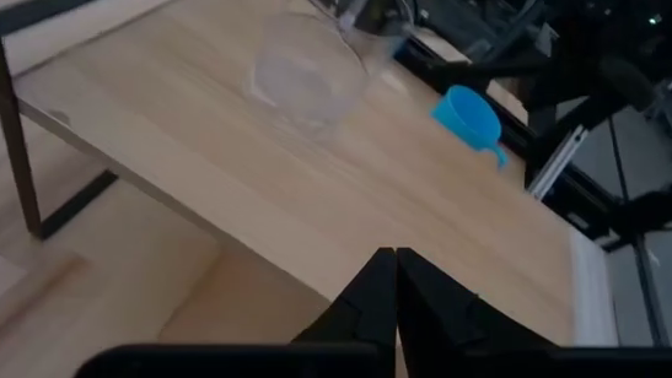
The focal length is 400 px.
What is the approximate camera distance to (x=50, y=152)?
1.042 ft

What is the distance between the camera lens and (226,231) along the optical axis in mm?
193

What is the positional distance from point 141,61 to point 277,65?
0.072 metres

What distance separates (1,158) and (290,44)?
237 millimetres

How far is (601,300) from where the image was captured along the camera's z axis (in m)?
0.317

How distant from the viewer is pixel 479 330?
60 millimetres

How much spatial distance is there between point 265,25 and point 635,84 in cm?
33.8

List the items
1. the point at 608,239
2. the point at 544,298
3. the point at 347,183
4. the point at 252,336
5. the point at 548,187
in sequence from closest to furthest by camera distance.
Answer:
the point at 347,183, the point at 544,298, the point at 252,336, the point at 548,187, the point at 608,239

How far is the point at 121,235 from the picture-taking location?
12.14 inches

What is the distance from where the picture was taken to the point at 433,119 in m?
0.331

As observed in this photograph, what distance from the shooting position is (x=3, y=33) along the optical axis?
15.7 centimetres

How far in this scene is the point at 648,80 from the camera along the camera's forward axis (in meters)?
0.352

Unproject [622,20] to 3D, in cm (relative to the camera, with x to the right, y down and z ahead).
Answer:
(27.7, -16.4, 37.0)

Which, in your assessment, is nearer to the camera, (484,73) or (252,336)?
(252,336)

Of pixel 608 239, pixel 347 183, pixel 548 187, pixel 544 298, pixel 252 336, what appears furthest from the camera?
pixel 608 239

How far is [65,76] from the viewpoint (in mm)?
196

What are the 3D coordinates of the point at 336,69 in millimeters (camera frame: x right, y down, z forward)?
(0, -66, 222)

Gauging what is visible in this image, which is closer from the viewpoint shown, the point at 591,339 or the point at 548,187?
the point at 591,339

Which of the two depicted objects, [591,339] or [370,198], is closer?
[370,198]

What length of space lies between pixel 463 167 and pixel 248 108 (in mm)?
175

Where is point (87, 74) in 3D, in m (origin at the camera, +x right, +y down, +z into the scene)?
(-0.121, -0.056, 0.203)

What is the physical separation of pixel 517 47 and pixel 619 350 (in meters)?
0.722

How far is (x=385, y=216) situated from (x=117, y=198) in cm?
21.6
